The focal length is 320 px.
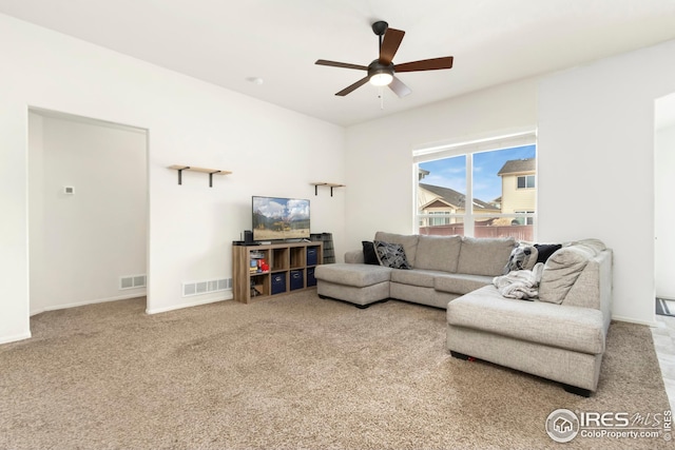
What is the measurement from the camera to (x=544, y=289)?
2.36 meters

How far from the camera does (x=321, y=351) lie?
8.55ft

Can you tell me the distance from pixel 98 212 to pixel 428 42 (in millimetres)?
4626

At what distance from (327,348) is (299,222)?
2.50m

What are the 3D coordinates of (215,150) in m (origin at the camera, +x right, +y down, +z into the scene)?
(-1.64, -1.01, 4.30)

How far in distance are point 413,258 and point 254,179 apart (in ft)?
8.58

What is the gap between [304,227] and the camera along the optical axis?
4.95 metres

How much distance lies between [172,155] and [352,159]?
3.14 metres

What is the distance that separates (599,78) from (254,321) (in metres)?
4.60

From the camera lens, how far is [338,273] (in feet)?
13.4

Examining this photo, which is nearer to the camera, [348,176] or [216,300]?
[216,300]

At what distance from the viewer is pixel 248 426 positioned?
166cm

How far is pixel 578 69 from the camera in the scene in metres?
3.64

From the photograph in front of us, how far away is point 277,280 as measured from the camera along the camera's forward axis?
455 centimetres

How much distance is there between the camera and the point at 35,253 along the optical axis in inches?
150

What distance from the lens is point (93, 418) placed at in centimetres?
172

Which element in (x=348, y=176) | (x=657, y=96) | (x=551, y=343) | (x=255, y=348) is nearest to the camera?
(x=551, y=343)

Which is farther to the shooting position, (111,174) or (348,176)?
(348,176)

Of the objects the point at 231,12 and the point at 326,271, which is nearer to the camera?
the point at 231,12

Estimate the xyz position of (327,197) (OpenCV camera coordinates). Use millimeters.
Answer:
(-183, -501, 5832)

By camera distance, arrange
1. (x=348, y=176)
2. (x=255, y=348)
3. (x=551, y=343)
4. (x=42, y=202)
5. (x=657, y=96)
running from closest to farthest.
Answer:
1. (x=551, y=343)
2. (x=255, y=348)
3. (x=657, y=96)
4. (x=42, y=202)
5. (x=348, y=176)

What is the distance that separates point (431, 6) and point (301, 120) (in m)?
3.06

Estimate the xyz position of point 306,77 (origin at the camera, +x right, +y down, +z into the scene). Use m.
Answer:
(-0.39, -1.84, 3.98)
